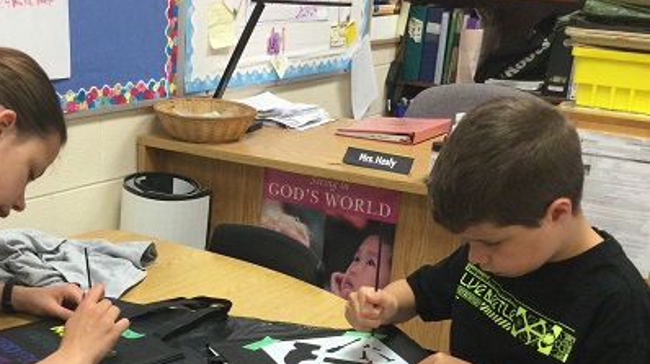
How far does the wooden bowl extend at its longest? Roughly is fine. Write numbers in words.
twenty-two centimetres

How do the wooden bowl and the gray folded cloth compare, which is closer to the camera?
the gray folded cloth

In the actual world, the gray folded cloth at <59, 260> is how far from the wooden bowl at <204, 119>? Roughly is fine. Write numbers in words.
eighty-seven centimetres

